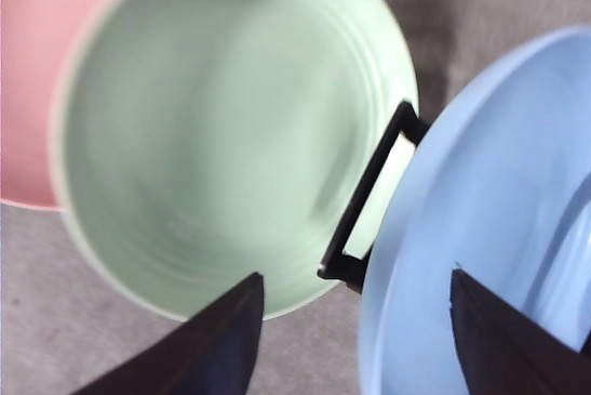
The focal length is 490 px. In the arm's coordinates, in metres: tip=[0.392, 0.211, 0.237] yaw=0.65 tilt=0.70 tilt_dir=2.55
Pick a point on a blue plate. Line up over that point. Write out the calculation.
Blue plate: at (516, 193)
Spot straight below the gripper: (381, 292)
Error right in the picture ≈ 0.049 m
Error up in the picture ≈ 0.052 m
Picture right, in the arm's axes = (cos(yaw), sin(yaw)) = (cos(0.65), sin(0.65)) = (0.796, 0.605)
Picture up, in the arm's axes = (-sin(yaw), cos(yaw)) = (-0.605, 0.796)
Move = error right × picture right + error up × picture up = 0.049 × (0.796, 0.605) + 0.052 × (-0.605, 0.796) = (0.008, 0.071) m
Target = tip + move = (0.392, 0.211) + (0.008, 0.071) = (0.400, 0.282) m
Length of the move = √(0.008² + 0.071²) = 0.071 m
Lined up to begin with (within 0.02 m)? 0.071 ≥ 0.02, so no
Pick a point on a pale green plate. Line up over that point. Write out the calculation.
Pale green plate: at (233, 90)
Spot straight below the gripper: (381, 292)
Error right in the picture ≈ -0.094 m
Error up in the picture ≈ 0.108 m
Picture right, in the arm's axes = (cos(yaw), sin(yaw)) = (cos(0.65), sin(0.65)) = (0.796, 0.605)
Picture up, in the arm's axes = (-sin(yaw), cos(yaw)) = (-0.605, 0.796)
Move = error right × picture right + error up × picture up = -0.094 × (0.796, 0.605) + 0.108 × (-0.605, 0.796) = (-0.140, 0.029) m
Target = tip + move = (0.392, 0.211) + (-0.140, 0.029) = (0.252, 0.240) m
Length of the move = √((-0.140)² + 0.029²) = 0.143 m
Lined up to begin with (within 0.02 m)? 0.143 ≥ 0.02, so no
